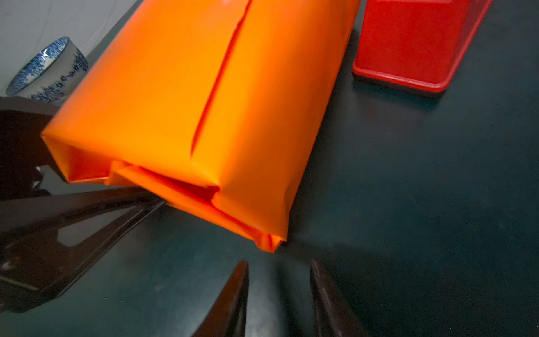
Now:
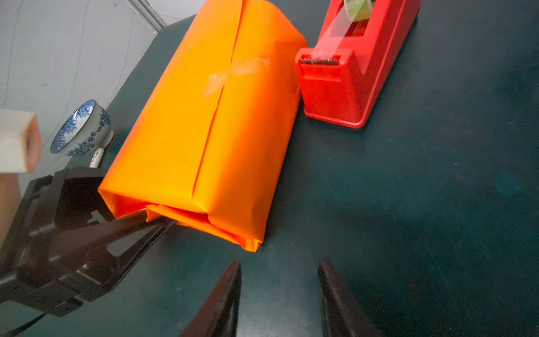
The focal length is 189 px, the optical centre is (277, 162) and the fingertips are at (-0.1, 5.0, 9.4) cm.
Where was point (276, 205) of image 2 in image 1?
[305, 191]
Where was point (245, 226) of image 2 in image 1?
[267, 213]
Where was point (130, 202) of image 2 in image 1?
[92, 159]
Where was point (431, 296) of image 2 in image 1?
out of view
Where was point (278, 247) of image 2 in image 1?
[309, 247]
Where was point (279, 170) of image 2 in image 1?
[313, 144]
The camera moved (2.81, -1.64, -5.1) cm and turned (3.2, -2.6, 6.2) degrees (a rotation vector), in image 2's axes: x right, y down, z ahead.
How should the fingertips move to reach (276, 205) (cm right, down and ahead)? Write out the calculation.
In image 1: (305, 191)
Lens distortion: small
Without the rotation = (305, 191) rotated by (-3.2, 2.6, -6.2) degrees = (318, 198)
Parallax in x = 318 - 276 = 42 px
Pixels from centre = 318 - 277 = 41 px
Depth = (focal length * move right - pixels from centre * move ahead) / parallax = (189 * 2.81 - 41 * (-5.1)) / 42 = (531.09 - (-209.1)) / 42 = 740.19 / 42 = 17.6 cm
Right of the camera: about -0.1 cm
Down from the camera: about 3.7 cm
Offset = (right, down, depth) - fingertips = (-0.1, 3.7, 17.6) - (-0.1, 5.0, 9.4) = (0.0, -1.3, 8.2) cm
Between the fingers? no
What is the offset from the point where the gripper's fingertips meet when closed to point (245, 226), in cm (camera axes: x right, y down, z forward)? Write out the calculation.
In image 1: (267, 213)
Lens distortion: small
Without the rotation = (267, 213) rotated by (-3.2, 2.6, -6.2) degrees = (282, 225)
Parallax in x = 282 - 245 = 37 px
Pixels from centre = 282 - 277 = 5 px
Depth = (focal length * move right - pixels from centre * move ahead) / parallax = (189 * 2.81 - 5 * (-5.1)) / 37 = (531.09 - (-25.5)) / 37 = 556.59 / 37 = 15.0 cm
Right of the camera: about -2.5 cm
Down from the camera: about 4.7 cm
Offset = (right, down, depth) - fingertips = (-2.5, 4.7, 15.0) - (-0.1, 5.0, 9.4) = (-2.4, -0.3, 5.6) cm
Between the fingers? no
